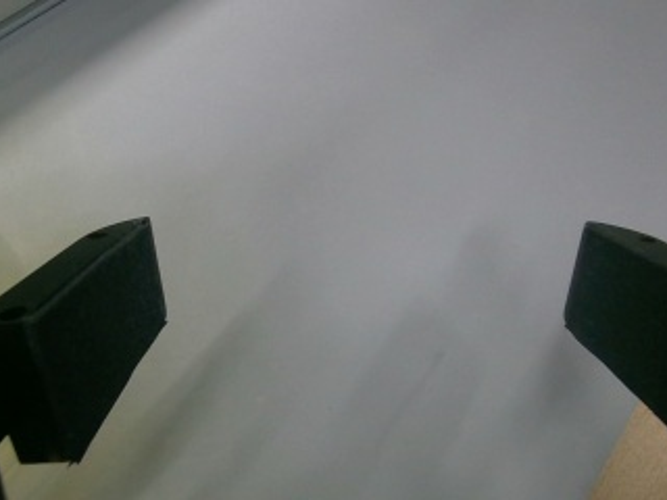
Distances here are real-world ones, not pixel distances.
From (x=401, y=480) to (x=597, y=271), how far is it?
64 millimetres

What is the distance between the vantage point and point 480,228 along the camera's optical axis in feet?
0.450

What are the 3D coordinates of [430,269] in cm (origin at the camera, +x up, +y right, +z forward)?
(-0.6, 2.8, 13.1)

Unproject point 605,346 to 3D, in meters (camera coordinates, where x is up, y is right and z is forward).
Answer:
(-0.018, 0.052, 0.085)

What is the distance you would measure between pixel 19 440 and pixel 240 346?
0.061 metres

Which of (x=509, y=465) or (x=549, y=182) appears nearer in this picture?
(x=509, y=465)

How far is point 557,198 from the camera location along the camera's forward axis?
0.141m

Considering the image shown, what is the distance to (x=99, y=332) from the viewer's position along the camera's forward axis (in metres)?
0.073

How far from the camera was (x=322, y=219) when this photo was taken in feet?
0.458

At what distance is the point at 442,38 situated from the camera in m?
0.174

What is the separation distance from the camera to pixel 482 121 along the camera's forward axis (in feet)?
0.511

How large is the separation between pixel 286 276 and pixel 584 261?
0.076 metres

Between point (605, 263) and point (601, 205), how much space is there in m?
0.067

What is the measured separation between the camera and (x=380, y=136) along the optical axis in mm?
154

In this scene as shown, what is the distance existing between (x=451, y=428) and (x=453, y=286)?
0.038 m

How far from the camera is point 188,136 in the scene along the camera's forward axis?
0.156 m

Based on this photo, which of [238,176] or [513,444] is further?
[238,176]

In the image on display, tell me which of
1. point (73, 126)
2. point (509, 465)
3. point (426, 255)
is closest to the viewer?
point (509, 465)

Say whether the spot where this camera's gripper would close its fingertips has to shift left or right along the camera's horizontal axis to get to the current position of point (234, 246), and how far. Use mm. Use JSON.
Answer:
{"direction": "left", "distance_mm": 40}

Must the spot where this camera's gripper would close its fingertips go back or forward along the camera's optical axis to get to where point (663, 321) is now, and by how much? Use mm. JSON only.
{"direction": "back", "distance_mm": 39}

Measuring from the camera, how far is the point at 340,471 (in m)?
0.108

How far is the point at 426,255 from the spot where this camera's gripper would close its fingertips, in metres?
0.028

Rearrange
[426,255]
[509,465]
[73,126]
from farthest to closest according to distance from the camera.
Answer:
[73,126] → [426,255] → [509,465]

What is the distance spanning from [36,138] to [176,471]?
4.85 inches

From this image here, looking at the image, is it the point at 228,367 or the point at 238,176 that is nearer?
the point at 228,367

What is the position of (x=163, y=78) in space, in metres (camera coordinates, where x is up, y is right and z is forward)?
(0.064, -0.063, 0.168)

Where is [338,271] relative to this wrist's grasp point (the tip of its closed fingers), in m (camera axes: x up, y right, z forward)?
(-0.004, -0.008, 0.020)
